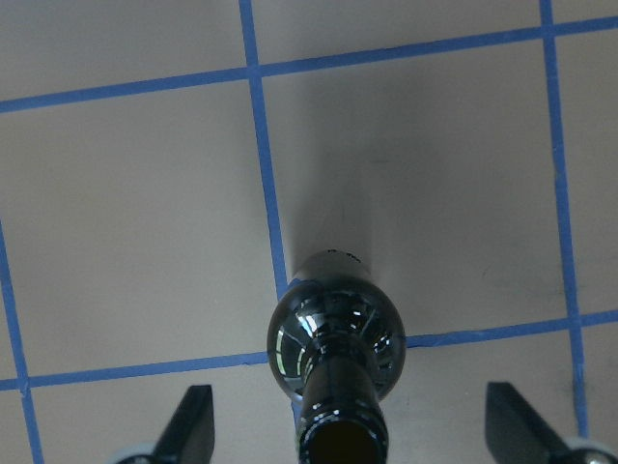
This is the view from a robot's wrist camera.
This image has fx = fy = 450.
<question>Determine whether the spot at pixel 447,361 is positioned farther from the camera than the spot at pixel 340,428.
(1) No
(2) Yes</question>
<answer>2</answer>
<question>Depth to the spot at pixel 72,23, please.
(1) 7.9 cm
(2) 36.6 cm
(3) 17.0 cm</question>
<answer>2</answer>
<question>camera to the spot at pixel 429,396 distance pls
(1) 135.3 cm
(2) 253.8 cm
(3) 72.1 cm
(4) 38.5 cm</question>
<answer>4</answer>
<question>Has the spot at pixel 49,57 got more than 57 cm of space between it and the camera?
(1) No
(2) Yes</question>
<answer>1</answer>
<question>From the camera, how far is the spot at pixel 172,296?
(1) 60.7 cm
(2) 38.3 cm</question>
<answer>2</answer>
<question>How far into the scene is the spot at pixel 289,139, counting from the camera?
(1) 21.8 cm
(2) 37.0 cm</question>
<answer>2</answer>
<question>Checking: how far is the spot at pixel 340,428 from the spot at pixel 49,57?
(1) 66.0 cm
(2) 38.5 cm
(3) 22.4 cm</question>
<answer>2</answer>
